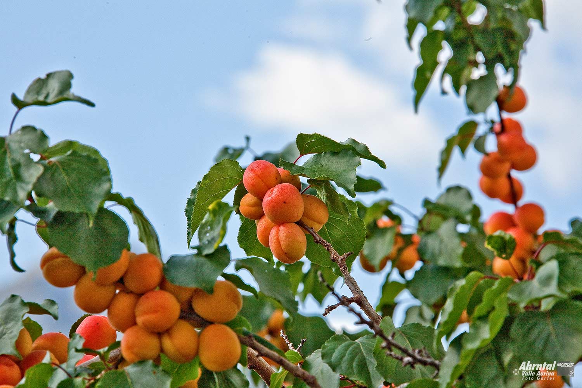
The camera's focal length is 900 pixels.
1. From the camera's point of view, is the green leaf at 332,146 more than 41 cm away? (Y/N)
Y
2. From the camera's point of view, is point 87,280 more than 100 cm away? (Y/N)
N
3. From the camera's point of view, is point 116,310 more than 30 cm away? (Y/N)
Y
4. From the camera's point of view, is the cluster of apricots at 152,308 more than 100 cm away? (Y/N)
N
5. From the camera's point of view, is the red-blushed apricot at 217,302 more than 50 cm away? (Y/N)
Y
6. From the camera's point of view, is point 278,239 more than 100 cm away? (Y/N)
N
